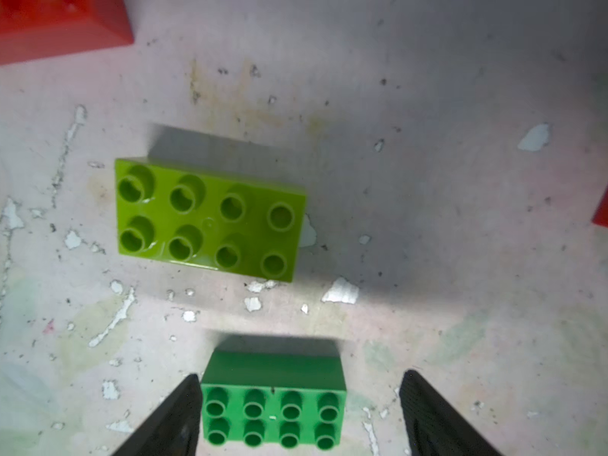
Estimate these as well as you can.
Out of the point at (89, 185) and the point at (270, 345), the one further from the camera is the point at (270, 345).
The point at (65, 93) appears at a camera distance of 95 millimeters.
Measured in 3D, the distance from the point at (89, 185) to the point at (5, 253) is 52 millimeters.
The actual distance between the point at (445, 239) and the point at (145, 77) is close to 135 millimeters.
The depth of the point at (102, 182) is 104 millimeters.
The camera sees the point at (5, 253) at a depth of 110 millimeters.
